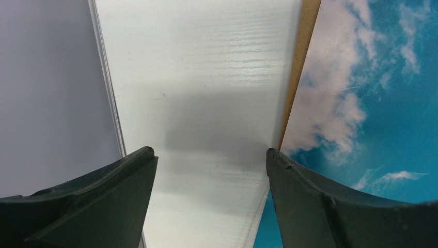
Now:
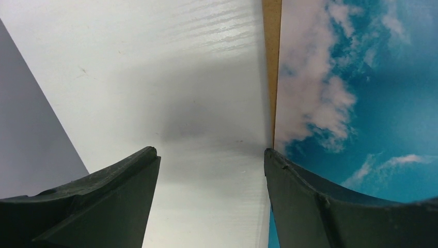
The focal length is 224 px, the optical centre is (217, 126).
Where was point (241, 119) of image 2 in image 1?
hidden
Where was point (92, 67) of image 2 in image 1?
[173, 94]
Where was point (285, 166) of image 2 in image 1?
on the gripper
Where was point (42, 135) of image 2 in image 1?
[99, 143]
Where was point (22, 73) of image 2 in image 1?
[102, 84]
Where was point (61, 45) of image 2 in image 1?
[150, 69]
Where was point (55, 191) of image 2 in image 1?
on the gripper
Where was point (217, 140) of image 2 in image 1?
hidden
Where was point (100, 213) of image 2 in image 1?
on the gripper
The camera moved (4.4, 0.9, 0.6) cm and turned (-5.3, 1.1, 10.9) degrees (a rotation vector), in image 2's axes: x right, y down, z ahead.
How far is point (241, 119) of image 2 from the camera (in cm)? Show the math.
In image 1: hidden, so can't triangulate
Depth ≈ 14.1 cm
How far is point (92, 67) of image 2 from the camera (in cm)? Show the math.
In image 1: (173, 94)
Lens distortion: small
Corrected for the turn = (173, 94) rotated by (5.3, -1.1, -10.9) degrees = (160, 82)
Disparity in x = 160 − 92 = 68 px
Pixels from centre = 160 − 217 = -57 px
Depth = (focal length × move right − pixels from centre × move ahead) / disparity = (224 × 4.4 − (-57) × 0.6) / 68 = (985.6 − (-34.2)) / 68 = 1019.8 / 68 = 15.0 cm
